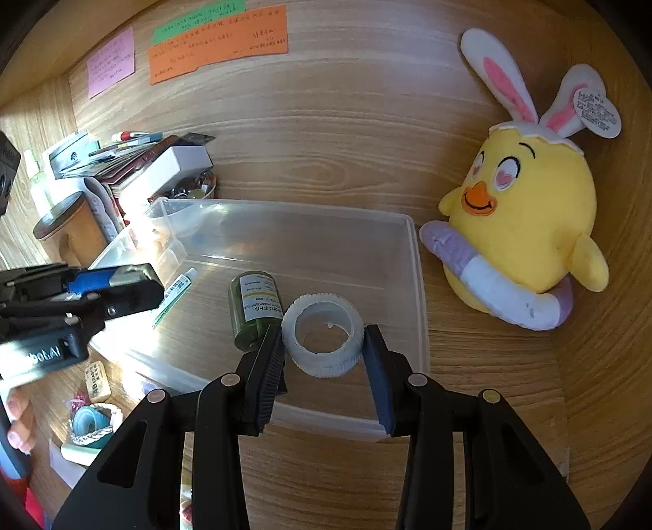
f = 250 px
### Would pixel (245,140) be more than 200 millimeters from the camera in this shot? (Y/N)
Y.

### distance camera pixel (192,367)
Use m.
About 0.175 meters.

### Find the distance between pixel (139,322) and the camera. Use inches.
About 7.6 inches.

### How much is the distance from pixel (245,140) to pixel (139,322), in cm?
About 24.2 centimeters.

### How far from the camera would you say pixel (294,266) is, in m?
About 0.251 meters.

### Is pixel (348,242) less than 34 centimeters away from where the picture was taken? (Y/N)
Y.

